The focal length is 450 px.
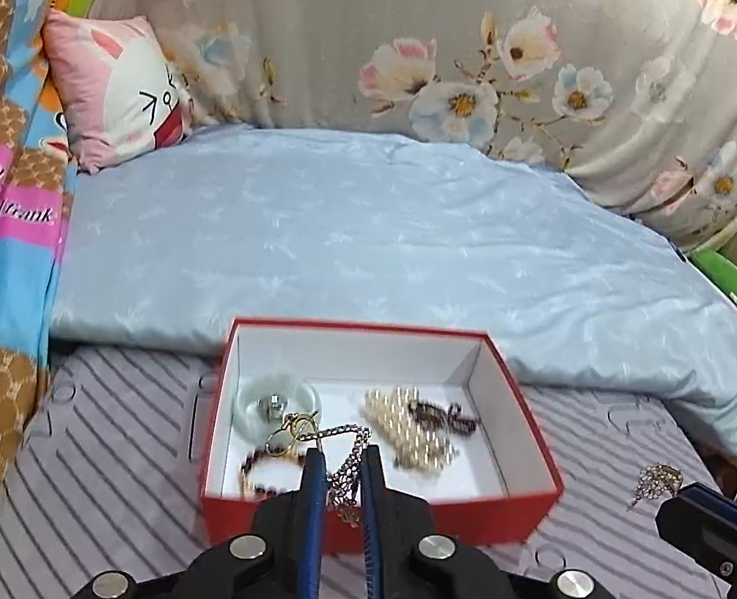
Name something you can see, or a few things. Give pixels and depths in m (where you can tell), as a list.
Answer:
- red box (469, 528): 0.258 m
- chain (351, 473)

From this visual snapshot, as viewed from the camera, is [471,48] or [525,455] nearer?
[525,455]

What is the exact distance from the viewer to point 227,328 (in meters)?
0.397

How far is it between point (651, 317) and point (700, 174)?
2.340 ft

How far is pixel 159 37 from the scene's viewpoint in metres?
0.882

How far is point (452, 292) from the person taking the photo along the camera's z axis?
1.722 ft

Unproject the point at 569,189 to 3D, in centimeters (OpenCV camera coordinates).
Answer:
(53.6, -30.1, 109.9)

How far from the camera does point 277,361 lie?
0.393 m

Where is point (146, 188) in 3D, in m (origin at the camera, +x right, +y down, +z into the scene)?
(-0.362, -0.192, 0.666)

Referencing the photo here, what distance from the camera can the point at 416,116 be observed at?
1071mm

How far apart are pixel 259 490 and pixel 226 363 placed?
0.097 meters

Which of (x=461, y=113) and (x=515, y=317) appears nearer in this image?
(x=515, y=317)

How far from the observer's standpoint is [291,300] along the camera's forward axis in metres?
0.455

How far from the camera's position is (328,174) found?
86.2 centimetres

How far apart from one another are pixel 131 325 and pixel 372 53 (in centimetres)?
87.0

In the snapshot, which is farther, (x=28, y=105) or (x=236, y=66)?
(x=236, y=66)

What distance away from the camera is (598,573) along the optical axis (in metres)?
0.263
